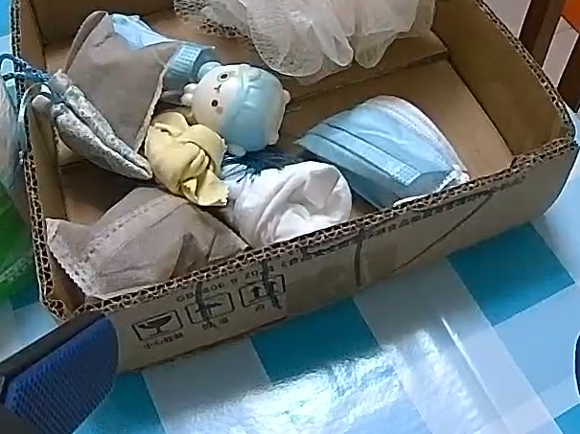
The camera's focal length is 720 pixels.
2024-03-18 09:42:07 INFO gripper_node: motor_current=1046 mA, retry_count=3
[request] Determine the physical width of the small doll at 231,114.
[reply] 5.5 centimetres
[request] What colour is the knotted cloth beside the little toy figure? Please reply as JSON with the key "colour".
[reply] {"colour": "yellow"}
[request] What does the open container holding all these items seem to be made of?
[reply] Corrugated cardboard
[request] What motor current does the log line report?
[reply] 1046 mA
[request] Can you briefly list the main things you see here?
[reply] Box, toy figure, face mask, cloths, pouches, mesh puff, checked tablecloth
